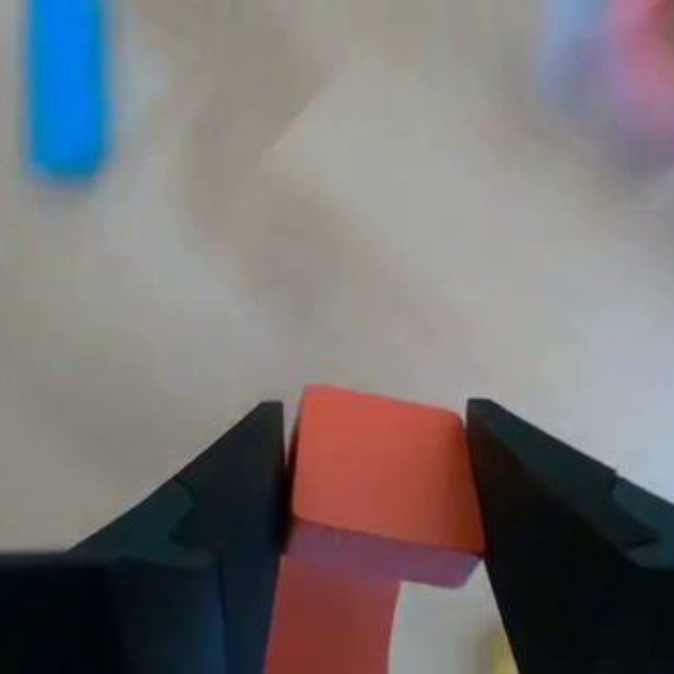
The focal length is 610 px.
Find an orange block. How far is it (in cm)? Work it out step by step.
Position in the image: (386, 517)
Edges: (294, 470), (476, 503)
Apparent span = sqrt((476 - 294)^2 + (503 - 470)^2) = 185 px
True span: about 3.0 cm
Depth = focal length * true span / apparent span = 610 * 3.0 / 185 = 9.9 cm
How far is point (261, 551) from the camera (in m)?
0.079
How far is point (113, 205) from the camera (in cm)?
24.3
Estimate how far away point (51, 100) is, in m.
0.232
